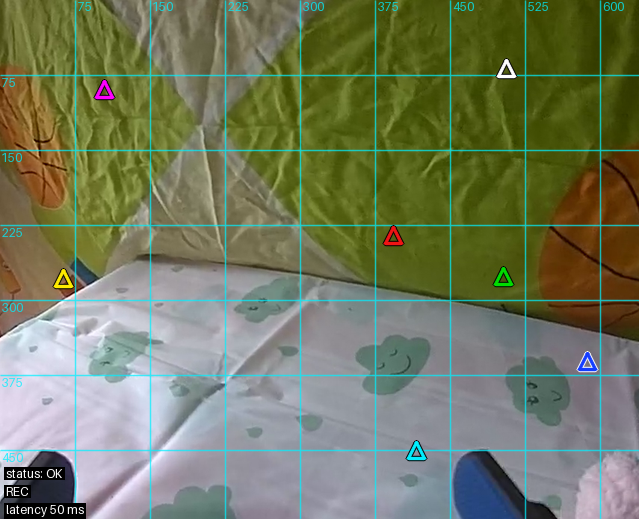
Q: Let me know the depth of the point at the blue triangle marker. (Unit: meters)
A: 0.275 m.
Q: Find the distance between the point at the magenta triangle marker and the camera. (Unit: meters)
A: 0.348 m.
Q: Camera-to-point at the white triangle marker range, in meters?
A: 0.238 m.
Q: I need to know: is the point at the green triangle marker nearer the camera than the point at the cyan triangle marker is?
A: No.
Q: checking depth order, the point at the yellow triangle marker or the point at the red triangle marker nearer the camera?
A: The point at the red triangle marker.
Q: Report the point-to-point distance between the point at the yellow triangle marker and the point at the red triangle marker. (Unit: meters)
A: 0.450 m.
